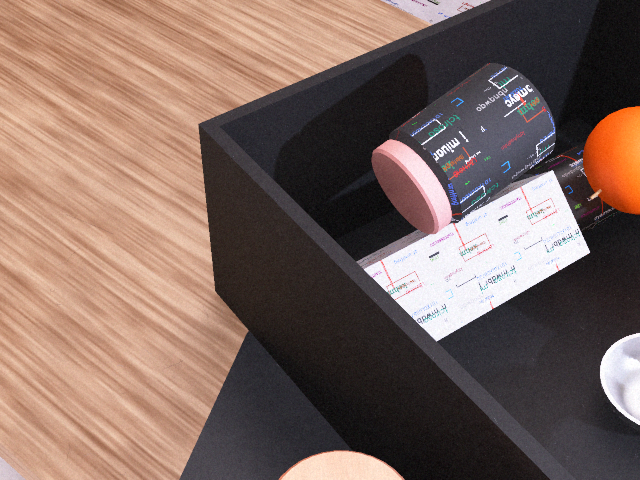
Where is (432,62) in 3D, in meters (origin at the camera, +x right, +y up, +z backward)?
(0.086, 0.136, -0.828)

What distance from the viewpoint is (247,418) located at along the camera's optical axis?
76.7 centimetres

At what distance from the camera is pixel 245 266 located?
30.43 inches

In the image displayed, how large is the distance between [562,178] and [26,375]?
43.6 cm

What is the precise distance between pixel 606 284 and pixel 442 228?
0.613 feet

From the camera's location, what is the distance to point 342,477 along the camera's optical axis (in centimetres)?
57.4

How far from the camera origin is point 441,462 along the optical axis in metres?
0.635

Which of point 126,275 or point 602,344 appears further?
point 126,275

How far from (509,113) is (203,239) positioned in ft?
0.963

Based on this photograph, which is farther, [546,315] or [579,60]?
[579,60]

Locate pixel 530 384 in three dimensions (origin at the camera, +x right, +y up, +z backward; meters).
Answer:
(0.154, -0.105, -0.786)

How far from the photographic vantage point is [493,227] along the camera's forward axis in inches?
30.56

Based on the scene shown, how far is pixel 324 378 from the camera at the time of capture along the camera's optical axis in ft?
2.413

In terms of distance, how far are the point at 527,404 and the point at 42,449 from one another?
344mm

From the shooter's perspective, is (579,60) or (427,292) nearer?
(427,292)

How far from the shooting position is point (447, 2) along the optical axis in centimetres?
256.3

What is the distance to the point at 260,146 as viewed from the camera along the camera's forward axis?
76.9cm
